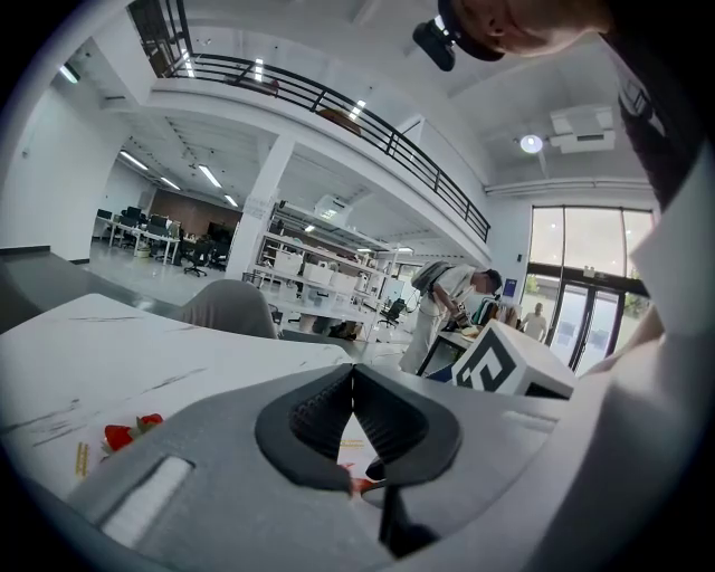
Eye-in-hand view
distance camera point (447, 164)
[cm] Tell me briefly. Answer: Point (447, 164) appears at a camera distance of 326.2 centimeters.
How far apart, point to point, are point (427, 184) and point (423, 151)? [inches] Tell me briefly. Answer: A string stretched from point (427, 184) to point (423, 151) would measure 35.7 inches.
